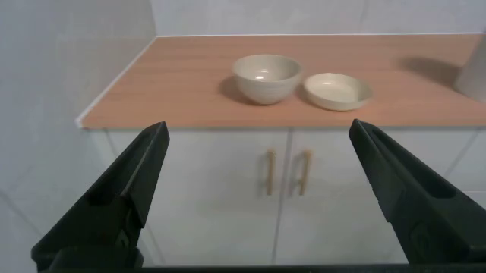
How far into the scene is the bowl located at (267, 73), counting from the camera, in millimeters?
It's roughly 576 millimeters from the lens.

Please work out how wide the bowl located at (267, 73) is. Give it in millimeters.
The bowl located at (267, 73): about 127 millimeters.

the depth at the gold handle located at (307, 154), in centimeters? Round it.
53 centimeters, roughly.

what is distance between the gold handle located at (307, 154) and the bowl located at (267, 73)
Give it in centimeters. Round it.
Close to 21 centimeters.

